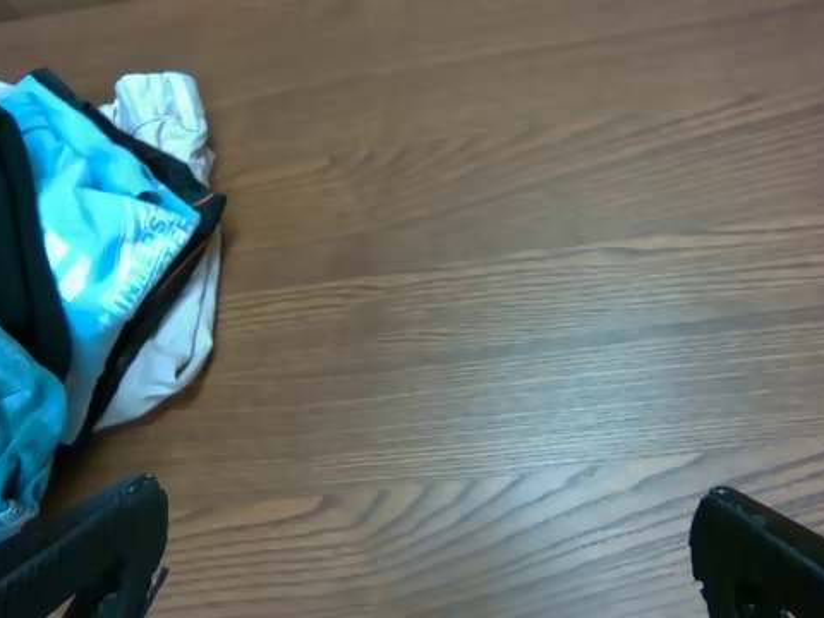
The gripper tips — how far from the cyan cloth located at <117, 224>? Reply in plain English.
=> Around 328 mm to the cyan cloth located at <117, 224>.
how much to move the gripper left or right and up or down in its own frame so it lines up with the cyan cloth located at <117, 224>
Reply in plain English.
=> To line the gripper up with the cyan cloth located at <117, 224> in its own frame, it should move 197 mm to the left and 31 mm down.
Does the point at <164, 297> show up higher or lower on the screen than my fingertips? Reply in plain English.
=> In the 2D image, the point at <164, 297> appears higher than the fingertips.
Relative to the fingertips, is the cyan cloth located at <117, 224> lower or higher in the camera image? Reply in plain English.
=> In the camera image, the cyan cloth located at <117, 224> appears higher than the fingertips.
